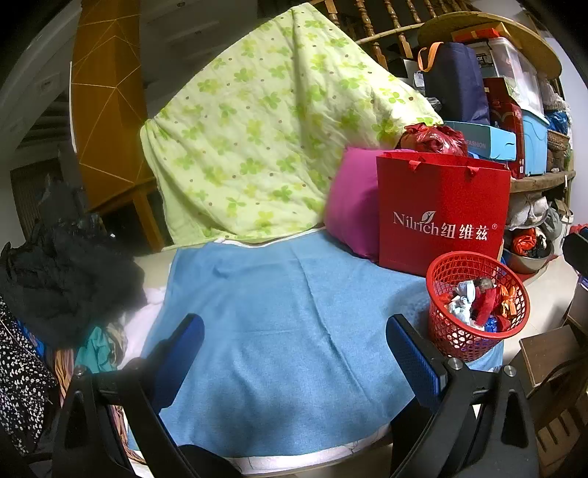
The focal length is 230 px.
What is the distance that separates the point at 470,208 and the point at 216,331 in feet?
2.24

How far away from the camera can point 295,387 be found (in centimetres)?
36.9

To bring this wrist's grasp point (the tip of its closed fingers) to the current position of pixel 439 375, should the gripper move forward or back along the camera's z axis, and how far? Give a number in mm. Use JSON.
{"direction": "back", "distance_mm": 70}

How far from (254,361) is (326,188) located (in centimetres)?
89.2

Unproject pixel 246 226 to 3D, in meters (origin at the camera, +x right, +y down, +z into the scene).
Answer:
(-0.228, -0.125, 1.069)

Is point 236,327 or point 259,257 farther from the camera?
point 259,257

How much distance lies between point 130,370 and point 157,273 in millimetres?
959

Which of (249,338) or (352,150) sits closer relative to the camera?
(249,338)

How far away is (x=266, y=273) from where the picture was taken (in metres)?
0.76

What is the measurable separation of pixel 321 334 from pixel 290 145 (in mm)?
977

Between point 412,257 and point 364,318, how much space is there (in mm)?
215

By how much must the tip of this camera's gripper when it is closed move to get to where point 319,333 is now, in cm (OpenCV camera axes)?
(5.7, 14.5, 34.6)

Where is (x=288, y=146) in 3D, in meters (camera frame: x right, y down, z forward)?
(-0.027, -0.559, 1.098)

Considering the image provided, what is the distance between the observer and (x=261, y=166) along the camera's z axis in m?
1.12

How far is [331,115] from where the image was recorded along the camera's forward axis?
830 mm

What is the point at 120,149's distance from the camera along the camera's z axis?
0.80 m

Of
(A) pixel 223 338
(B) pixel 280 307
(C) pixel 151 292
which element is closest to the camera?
(A) pixel 223 338

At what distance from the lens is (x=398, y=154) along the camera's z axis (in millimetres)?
514

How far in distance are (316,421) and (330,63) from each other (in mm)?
1262

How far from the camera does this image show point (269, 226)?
1.08 m

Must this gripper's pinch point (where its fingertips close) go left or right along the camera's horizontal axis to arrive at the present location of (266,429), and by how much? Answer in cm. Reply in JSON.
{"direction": "left", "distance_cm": 4.6}

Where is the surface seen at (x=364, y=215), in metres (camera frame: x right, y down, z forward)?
(0.215, -0.112, 0.656)

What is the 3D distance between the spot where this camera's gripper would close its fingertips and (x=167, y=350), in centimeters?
7.5

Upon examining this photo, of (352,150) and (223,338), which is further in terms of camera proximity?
(352,150)

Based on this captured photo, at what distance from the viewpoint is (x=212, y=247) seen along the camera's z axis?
0.88m

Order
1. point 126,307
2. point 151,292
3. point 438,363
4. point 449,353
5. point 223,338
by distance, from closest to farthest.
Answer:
1. point 438,363
2. point 449,353
3. point 223,338
4. point 126,307
5. point 151,292

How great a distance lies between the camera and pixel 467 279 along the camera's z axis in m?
0.41
